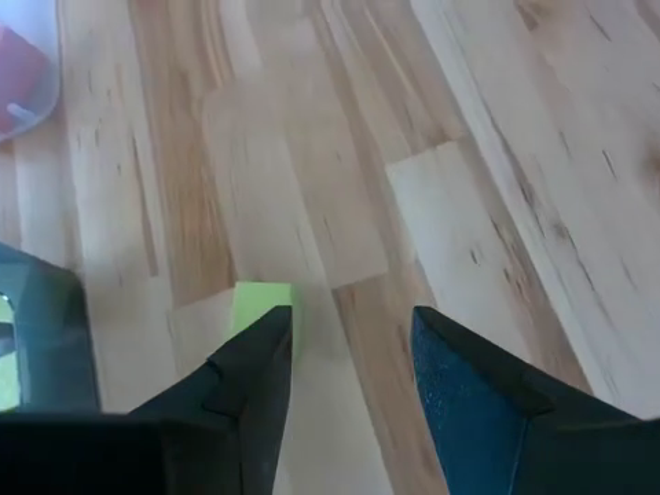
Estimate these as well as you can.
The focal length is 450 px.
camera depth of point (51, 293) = 226 mm
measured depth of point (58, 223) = 270 mm
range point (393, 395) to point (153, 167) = 187 mm
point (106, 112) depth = 283 mm
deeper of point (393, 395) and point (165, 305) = point (165, 305)
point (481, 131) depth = 215 mm
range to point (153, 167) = 262 mm
